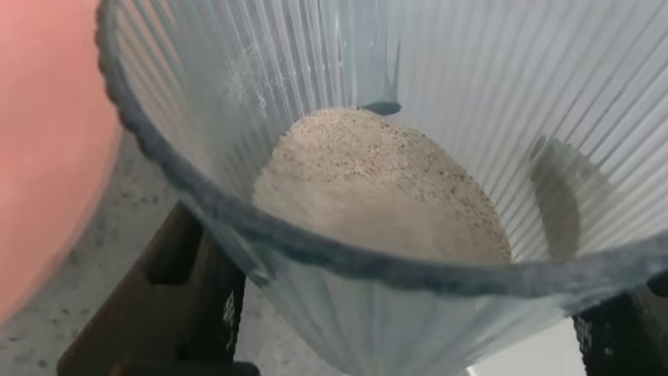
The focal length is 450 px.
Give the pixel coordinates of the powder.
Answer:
[380,187]

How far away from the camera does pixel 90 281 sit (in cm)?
17.5

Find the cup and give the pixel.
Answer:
[449, 154]

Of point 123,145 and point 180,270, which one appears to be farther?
point 123,145

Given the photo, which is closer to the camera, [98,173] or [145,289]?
[145,289]

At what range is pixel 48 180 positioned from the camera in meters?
0.11

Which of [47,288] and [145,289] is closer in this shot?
[145,289]

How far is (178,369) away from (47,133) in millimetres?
80

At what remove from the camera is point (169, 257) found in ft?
0.28

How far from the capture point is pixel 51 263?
0.10 metres

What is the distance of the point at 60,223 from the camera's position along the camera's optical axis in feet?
0.34

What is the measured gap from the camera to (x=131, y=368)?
0.06 meters

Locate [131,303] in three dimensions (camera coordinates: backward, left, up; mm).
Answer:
(-76, 33, -19)

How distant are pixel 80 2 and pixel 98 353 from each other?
0.294 feet

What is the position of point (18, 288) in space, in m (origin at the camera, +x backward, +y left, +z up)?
(-0.095, 0.064, -0.020)

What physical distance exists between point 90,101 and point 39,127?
1.4cm

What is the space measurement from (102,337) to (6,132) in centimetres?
7.5

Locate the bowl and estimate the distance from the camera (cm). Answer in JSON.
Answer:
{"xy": [7, 125], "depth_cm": 11.7}

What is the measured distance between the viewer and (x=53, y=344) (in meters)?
0.16

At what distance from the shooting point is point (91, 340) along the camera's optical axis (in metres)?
0.07
